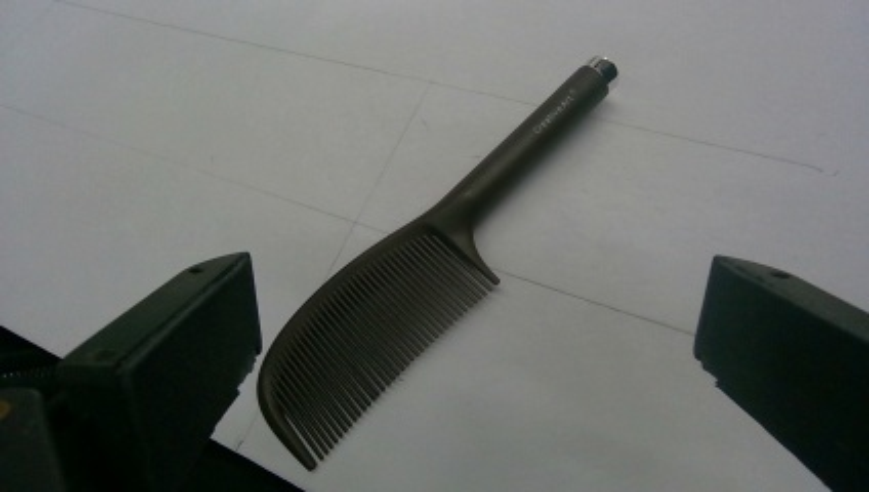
What does the long straight handle measure across?
Answer: ~1.5 centimeters
For this image, determine the depth of the long straight handle.
Answer: ~19.7 centimeters
Distance from the dark plastic comb at (396, 296) to the long straight handle at (466, 203)?
Answer: ~5.1 centimeters
